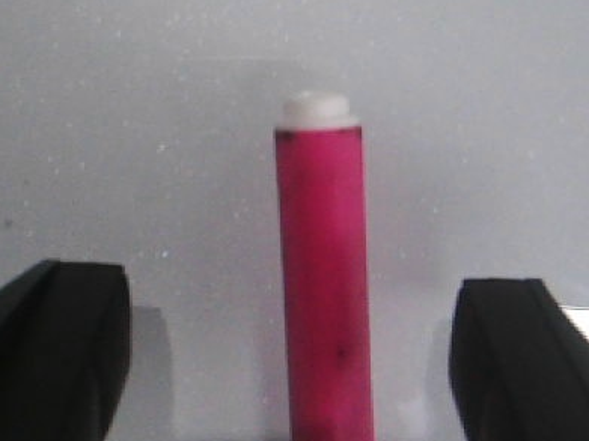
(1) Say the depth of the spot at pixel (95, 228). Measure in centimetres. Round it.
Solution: 14
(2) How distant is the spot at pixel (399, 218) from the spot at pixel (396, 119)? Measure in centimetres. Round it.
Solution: 2
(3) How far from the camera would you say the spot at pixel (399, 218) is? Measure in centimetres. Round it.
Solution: 14
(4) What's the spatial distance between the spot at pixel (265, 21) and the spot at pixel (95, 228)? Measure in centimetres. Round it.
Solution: 5
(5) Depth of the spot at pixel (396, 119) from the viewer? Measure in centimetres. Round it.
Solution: 14
